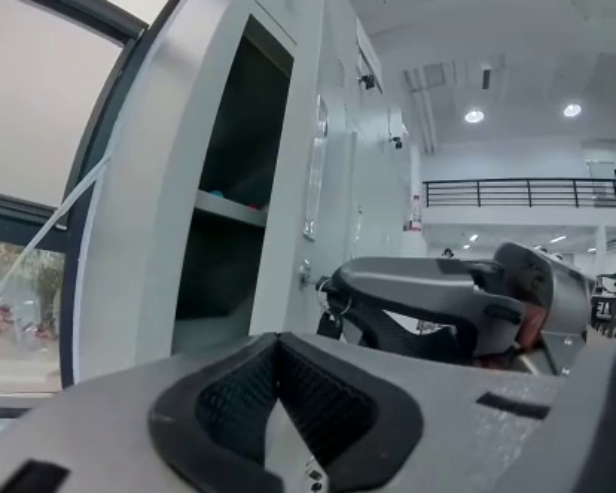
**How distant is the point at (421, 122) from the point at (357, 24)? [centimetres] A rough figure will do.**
Somewhere around 623 cm.

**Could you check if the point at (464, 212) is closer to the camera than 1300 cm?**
yes

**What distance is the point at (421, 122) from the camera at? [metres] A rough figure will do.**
Estimated at 5.30 m.

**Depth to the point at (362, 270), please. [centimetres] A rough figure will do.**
Roughly 13 cm.

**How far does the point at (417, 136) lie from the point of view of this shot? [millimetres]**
The depth is 5799 mm.

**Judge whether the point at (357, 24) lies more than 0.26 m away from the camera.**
yes

